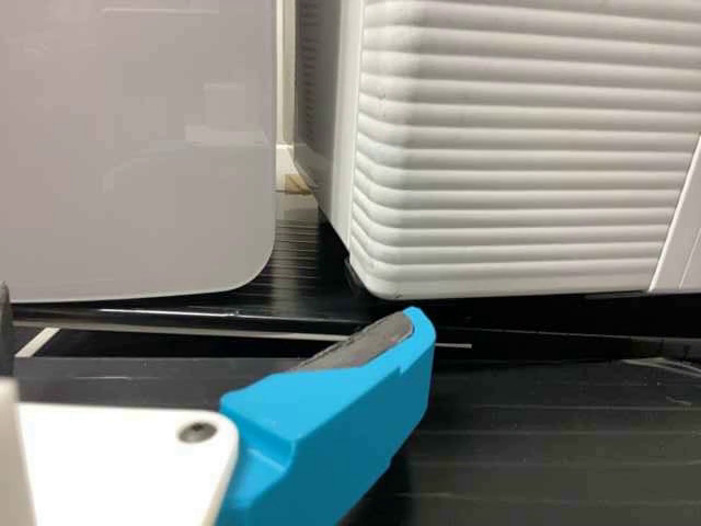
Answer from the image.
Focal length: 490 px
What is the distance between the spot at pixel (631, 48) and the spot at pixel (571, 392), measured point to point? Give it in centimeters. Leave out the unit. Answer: 17.3
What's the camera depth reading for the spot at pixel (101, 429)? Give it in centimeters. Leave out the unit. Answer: 7.8
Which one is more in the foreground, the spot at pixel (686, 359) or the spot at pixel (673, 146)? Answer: spot at pixel (673, 146)
